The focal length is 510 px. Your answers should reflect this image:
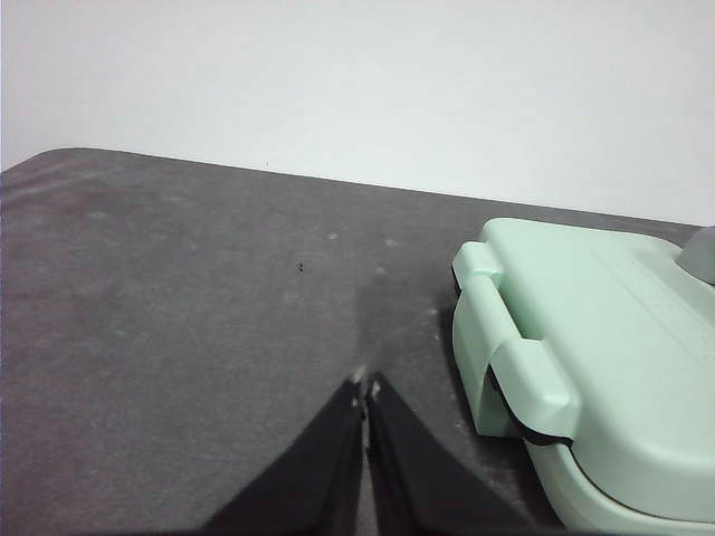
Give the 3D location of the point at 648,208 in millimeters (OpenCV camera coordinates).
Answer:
(420, -90, 759)

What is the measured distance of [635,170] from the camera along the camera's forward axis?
2.394 feet

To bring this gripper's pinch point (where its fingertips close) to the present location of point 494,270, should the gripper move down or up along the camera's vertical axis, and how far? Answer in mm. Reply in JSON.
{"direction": "up", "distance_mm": 28}

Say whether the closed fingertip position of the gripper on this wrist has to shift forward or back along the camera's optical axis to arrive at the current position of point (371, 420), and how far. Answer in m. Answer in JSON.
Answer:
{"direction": "back", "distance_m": 0.021}

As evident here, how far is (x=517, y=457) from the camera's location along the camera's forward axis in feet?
0.981

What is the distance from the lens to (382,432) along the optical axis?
9.1 centimetres

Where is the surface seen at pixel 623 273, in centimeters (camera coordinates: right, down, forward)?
(17.3, 0.3, 34.3)

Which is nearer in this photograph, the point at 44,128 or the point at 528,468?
the point at 528,468

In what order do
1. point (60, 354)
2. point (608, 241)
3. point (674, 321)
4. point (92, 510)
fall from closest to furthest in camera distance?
1. point (92, 510)
2. point (674, 321)
3. point (60, 354)
4. point (608, 241)

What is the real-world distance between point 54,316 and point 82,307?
0.061 ft

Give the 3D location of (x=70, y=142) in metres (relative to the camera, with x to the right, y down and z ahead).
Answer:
(-0.388, -0.166, 0.670)

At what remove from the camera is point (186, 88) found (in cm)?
64.8

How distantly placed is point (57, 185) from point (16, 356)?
11.83 inches

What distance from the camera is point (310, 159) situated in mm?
698

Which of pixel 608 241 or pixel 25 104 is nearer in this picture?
pixel 608 241

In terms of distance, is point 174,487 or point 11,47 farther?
point 11,47

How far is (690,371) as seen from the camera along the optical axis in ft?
0.811

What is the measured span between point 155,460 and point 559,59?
2.112ft

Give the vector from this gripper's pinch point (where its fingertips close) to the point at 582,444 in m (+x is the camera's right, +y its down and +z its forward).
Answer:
(0.094, 0.048, 0.101)

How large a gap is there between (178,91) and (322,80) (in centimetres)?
18.3

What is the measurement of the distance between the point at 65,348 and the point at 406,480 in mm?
317

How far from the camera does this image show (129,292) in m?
0.390

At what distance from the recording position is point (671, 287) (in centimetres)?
33.2

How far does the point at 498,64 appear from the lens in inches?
25.69

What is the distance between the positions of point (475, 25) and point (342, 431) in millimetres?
648

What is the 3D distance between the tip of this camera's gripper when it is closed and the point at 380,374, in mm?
227

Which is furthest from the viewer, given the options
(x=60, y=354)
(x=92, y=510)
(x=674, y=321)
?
(x=60, y=354)
